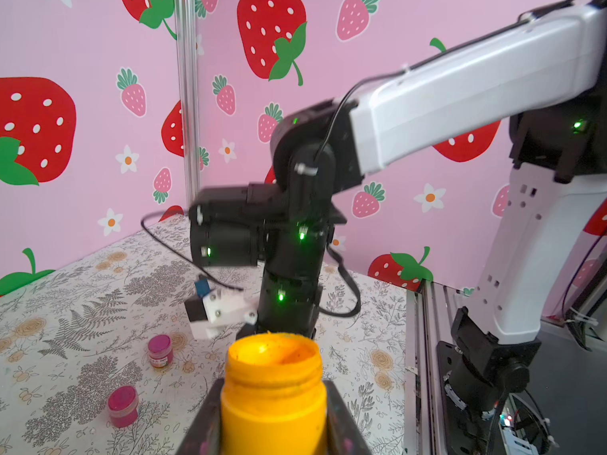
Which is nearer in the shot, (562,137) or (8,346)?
(562,137)

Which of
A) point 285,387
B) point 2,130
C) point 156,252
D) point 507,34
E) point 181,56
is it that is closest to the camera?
point 285,387

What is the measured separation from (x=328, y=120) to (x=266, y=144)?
52.7 cm

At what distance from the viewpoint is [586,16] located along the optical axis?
214 mm

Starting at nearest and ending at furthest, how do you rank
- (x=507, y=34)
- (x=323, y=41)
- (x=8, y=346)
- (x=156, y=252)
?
(x=507, y=34) < (x=8, y=346) < (x=323, y=41) < (x=156, y=252)

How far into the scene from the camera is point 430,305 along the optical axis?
59.7 centimetres

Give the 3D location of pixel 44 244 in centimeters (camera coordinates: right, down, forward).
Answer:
(-51.5, 3.1, 49.3)

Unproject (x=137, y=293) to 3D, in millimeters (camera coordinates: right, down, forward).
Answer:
(-328, 122, 503)

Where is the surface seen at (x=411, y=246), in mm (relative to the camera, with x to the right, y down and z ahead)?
(255, 45, 661)

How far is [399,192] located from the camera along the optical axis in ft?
2.057

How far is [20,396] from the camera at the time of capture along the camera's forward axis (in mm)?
315

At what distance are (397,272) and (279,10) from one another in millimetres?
622

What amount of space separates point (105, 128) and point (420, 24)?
2.138 ft

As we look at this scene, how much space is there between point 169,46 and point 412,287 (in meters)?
0.824

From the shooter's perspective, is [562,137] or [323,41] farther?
[323,41]

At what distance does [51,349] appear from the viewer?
375 millimetres

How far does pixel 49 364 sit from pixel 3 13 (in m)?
0.494

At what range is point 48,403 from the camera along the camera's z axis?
0.312 meters

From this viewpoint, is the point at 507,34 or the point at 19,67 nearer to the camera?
the point at 507,34

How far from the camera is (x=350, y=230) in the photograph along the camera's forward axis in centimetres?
70.1

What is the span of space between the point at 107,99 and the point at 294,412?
69.6 centimetres

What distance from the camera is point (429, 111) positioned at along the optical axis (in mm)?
210

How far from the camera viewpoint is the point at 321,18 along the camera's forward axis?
1.837 feet
